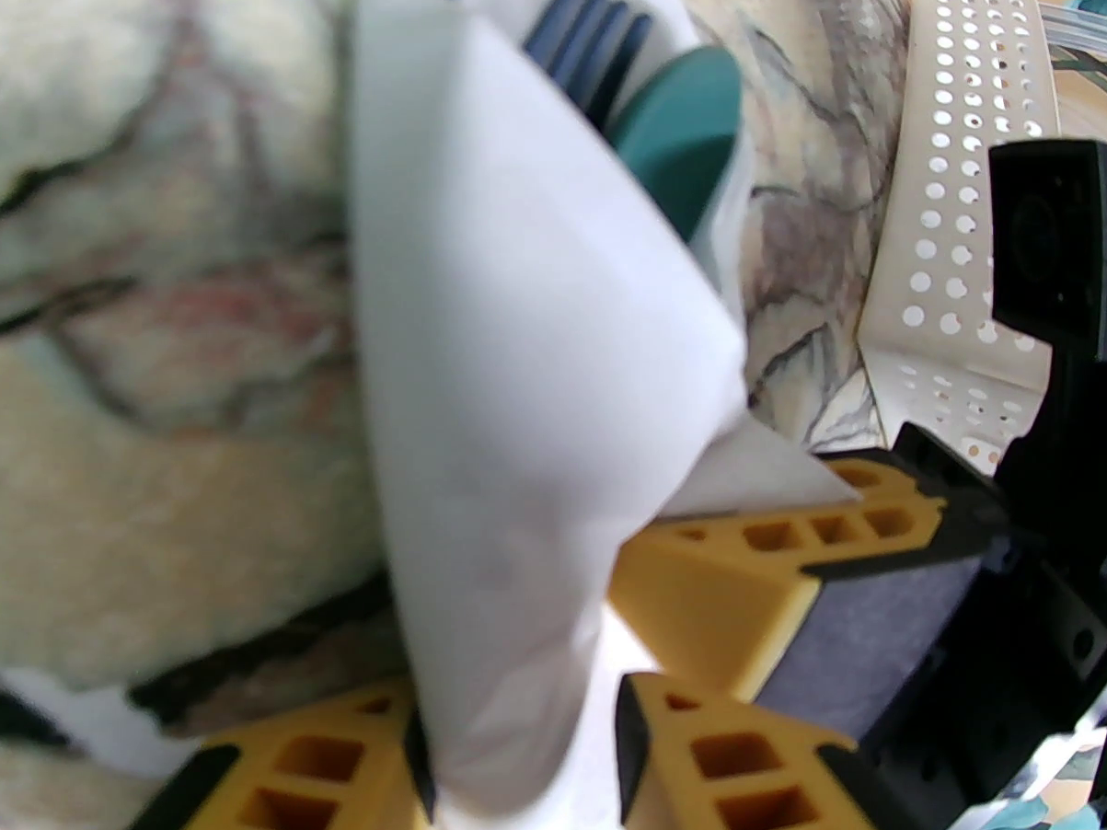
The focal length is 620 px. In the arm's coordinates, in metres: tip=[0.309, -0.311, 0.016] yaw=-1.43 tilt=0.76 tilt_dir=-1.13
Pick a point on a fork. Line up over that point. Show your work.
Fork: at (593, 31)
Going straight down, the gripper lands at: (469, 655)
Gap right in the picture ≈ 0.014 m
Gap up in the picture ≈ 0.097 m
Picture right, in the arm's axes = (cos(yaw), sin(yaw)) = (cos(-1.43), sin(-1.43)) = (0.140, -0.990)
Picture up, in the arm's axes = (-sin(yaw), cos(yaw)) = (0.990, 0.140)
Move = gap right * picture right + gap up * picture up = 0.014 * (0.140, -0.990) + 0.097 * (0.990, 0.140) = (0.098, 0.000) m
Target = tip + move = (0.309, -0.311) + (0.098, 0.000) = (0.407, -0.311) m
Distance to move = sqrt(0.098^2 + 0.000^2) = 0.098 m
Lined up before moving (within 0.02 m)? 0.098 >= 0.02, so no
